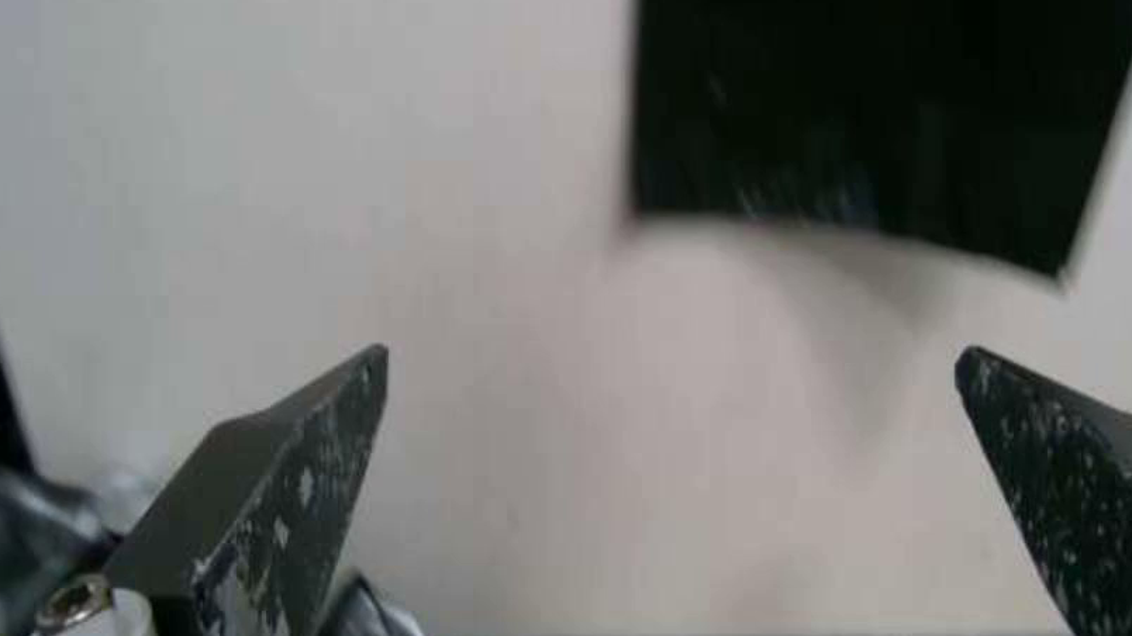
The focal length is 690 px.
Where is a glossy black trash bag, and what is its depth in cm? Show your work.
Pixel: (887, 44)
Opposite edges: (640, 29), (1130, 60)
Apparent span = sqrt((1130 - 640)^2 + (60 - 29)^2) = 491 px
Physical span: about 29.1 cm
Distance from the camera = focal length * physical span / apparent span = 690 * 29.1 / 491 = 40.9 cm
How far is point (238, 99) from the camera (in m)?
0.436
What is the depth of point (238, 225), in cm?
46.8
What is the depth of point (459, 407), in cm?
54.1
